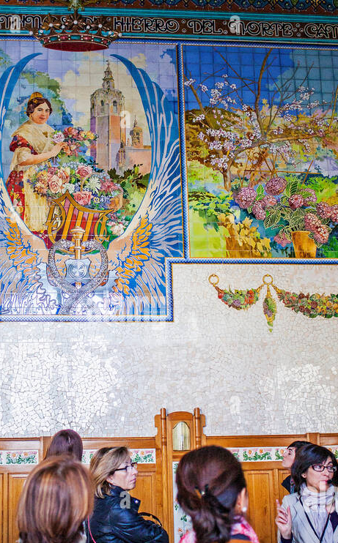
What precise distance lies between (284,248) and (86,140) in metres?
2.42

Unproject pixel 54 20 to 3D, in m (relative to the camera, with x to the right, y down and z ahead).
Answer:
(-1.24, -2.68, 7.90)

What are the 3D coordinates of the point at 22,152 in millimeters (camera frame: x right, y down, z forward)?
(-1554, -1251, 7613)

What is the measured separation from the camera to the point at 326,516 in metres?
3.73

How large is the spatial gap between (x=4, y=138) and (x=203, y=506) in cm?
629

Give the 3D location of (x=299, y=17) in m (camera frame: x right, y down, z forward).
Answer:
(1.45, -2.82, 8.42)

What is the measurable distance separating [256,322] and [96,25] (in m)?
3.64

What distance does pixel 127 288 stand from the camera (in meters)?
7.41

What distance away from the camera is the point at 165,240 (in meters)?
7.59

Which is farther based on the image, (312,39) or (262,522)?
(312,39)

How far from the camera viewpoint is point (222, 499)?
2.00 m

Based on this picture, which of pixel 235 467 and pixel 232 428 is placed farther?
pixel 232 428

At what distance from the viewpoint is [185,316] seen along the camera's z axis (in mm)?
7436

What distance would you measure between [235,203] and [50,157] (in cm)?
204

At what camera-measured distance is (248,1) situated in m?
8.38

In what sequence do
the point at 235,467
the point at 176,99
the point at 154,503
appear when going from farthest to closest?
the point at 176,99 > the point at 154,503 > the point at 235,467

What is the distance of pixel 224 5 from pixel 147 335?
3842 mm

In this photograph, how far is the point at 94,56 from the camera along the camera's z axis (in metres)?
8.02

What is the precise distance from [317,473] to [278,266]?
4.02 metres

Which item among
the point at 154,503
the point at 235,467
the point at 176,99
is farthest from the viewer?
the point at 176,99

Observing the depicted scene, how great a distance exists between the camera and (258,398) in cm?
729

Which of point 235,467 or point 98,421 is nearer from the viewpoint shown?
point 235,467

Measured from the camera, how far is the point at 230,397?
726 cm
